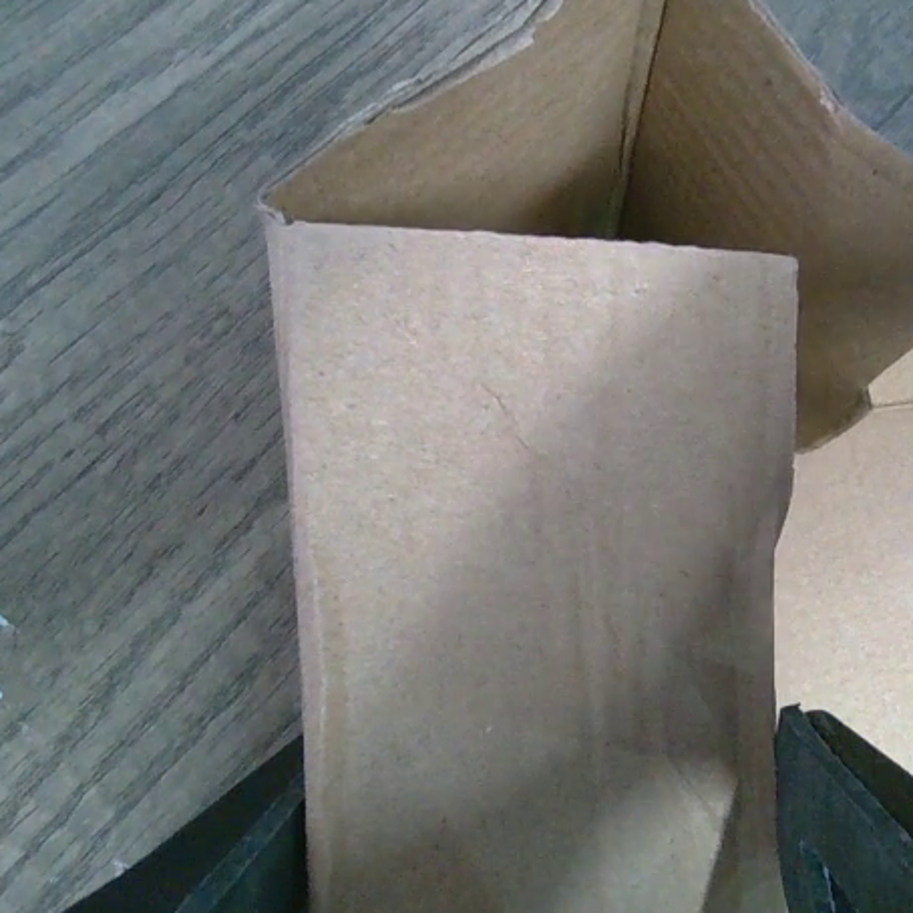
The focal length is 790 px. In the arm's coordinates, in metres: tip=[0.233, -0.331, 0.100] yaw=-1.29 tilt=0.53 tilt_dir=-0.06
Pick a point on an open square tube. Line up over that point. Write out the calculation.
Open square tube: at (525, 525)
Where the gripper would land: (576, 758)
Gap right in the picture ~ -0.008 m
Gap up in the picture ~ 0.027 m
Picture right, in the arm's axes = (cos(yaw), sin(yaw)) = (cos(-1.29), sin(-1.29)) = (0.277, -0.961)
Picture up, in the arm's axes = (-sin(yaw), cos(yaw)) = (0.961, 0.277)
Move = gap right * picture right + gap up * picture up = -0.008 * (0.277, -0.961) + 0.027 * (0.961, 0.277) = (0.024, 0.015) m
New position = tip + move = (0.233, -0.331) + (0.024, 0.015) = (0.257, -0.316) m
Distance to move = sqrt(0.024**2 + 0.015**2) = 0.028 m
Lined up before moving (within 0.02 m)? 0.028 >= 0.02, so no
